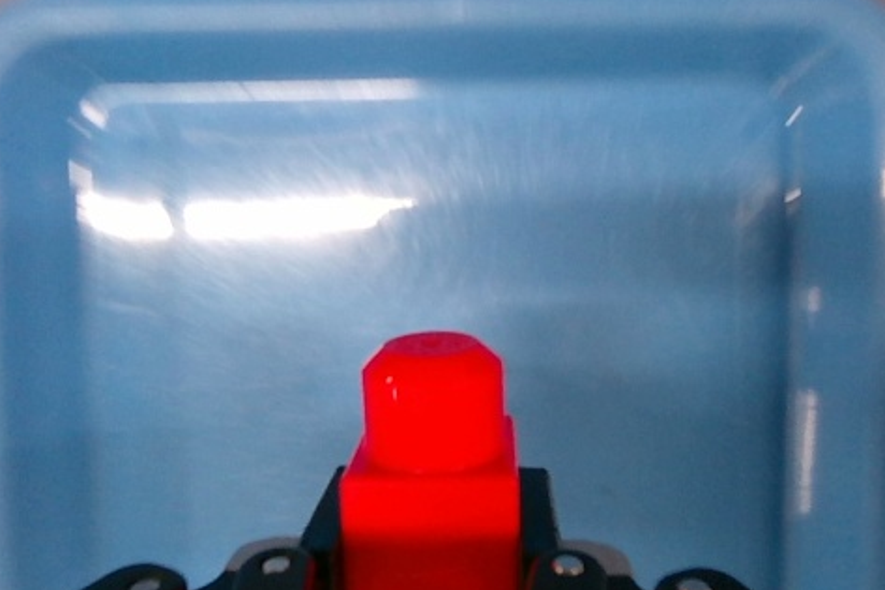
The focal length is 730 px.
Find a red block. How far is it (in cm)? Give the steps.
Position in the image: (431, 486)
Edges: (341, 501), (519, 501)
Size in pixels = 519 - 341 = 178 px
Actual size ≈ 3.1 cm
Distance from the camera = focal length * actual size / size in pixels = 730 * 3.1 / 178 = 12.7 cm
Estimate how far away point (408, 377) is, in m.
0.128
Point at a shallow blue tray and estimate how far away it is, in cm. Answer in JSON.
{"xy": [648, 180], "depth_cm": 21.7}
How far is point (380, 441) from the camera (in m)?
0.130
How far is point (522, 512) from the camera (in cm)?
13.9
